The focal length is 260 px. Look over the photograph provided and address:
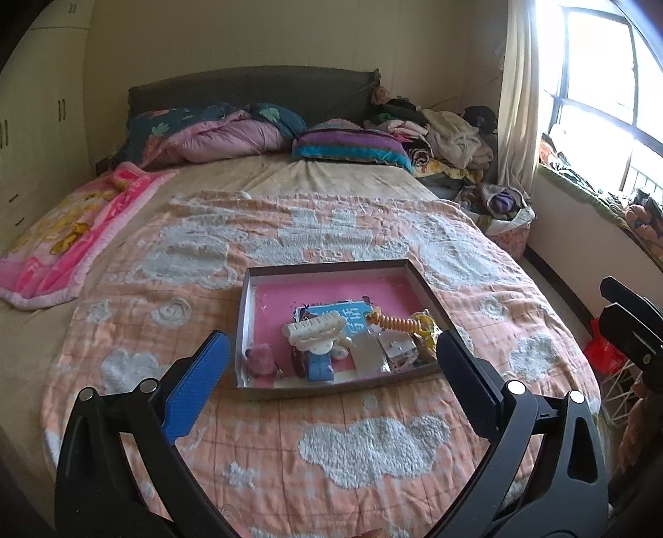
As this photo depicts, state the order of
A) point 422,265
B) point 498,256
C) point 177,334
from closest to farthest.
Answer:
1. point 177,334
2. point 422,265
3. point 498,256

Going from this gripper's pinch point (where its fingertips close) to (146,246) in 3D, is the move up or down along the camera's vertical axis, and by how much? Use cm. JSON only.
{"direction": "up", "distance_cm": 7.7}

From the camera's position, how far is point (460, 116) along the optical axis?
1.727 meters

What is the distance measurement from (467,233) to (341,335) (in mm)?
567

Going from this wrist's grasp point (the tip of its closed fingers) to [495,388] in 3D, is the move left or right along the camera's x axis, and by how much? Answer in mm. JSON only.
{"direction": "right", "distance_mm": 55}

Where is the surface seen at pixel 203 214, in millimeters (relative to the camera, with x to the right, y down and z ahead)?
(-353, -136, 635)

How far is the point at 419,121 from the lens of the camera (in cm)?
160.0

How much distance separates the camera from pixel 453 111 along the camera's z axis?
6.043 feet

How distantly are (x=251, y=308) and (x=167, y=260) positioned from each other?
25.0 centimetres

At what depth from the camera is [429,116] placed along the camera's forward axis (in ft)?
5.472

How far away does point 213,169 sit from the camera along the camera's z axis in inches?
41.24

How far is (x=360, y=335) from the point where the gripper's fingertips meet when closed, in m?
0.235

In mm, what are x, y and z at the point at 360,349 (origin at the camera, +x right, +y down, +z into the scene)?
(40, 117, 334)

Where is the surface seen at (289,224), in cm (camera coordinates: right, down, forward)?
(-10.2, -9.9, 62.5)

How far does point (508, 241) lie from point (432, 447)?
4.955ft

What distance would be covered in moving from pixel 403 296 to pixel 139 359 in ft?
1.480

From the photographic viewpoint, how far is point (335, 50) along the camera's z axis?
5.276 feet

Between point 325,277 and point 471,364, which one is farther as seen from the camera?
point 325,277

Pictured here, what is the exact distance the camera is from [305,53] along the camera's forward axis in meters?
1.598

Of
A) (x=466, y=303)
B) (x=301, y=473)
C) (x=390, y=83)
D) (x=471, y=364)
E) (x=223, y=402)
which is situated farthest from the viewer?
(x=390, y=83)

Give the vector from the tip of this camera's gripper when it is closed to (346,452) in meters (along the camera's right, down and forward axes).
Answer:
(0.018, 0.179, 0.099)

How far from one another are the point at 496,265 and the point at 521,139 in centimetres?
151.1

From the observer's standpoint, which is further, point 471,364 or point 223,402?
point 223,402

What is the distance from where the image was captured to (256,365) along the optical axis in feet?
0.932

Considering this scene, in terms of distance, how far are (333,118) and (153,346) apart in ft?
6.529

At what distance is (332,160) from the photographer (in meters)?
1.218

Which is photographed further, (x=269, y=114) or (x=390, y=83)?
(x=390, y=83)
